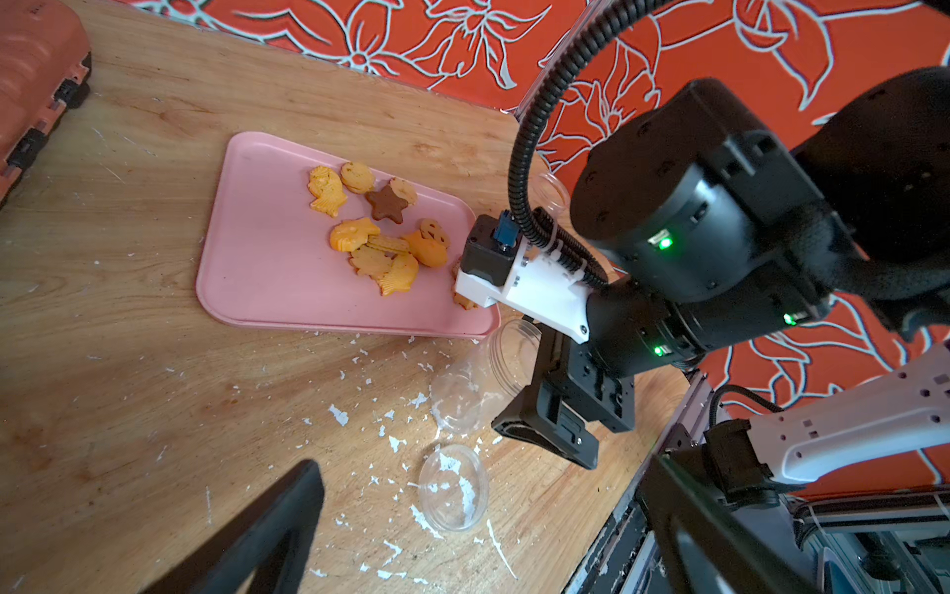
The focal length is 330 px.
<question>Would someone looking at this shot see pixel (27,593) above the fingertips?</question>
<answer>No.</answer>
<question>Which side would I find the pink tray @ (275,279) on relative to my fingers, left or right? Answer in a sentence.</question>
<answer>Compared with the jaws, the pink tray is off to the left.</answer>
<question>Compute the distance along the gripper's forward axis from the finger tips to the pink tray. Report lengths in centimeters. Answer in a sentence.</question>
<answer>Counting only the direction the gripper points, the pink tray is ahead of the jaw tips by 21.7 cm.</answer>
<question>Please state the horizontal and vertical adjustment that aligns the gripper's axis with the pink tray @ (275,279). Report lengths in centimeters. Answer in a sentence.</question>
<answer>In the tool frame, pointing the fingers straight at the pink tray @ (275,279) calls for a shift of 19.1 cm left and 4.5 cm down.</answer>
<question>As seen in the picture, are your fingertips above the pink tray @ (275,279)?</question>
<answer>No.</answer>
